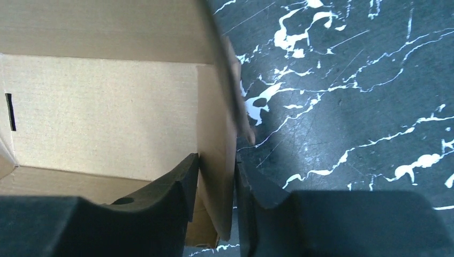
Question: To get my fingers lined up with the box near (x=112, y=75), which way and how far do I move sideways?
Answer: 75 mm left

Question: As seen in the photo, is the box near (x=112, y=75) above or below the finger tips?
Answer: above

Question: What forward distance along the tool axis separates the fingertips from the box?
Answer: 57 mm

